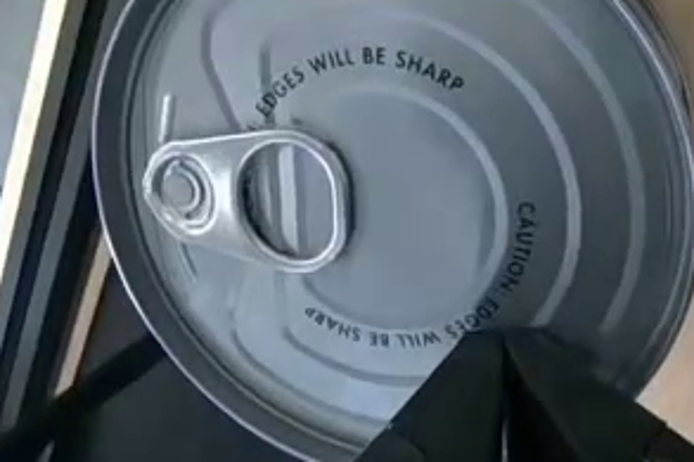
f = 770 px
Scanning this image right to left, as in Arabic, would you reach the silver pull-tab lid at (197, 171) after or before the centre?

After

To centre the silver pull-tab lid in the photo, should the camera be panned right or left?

Left

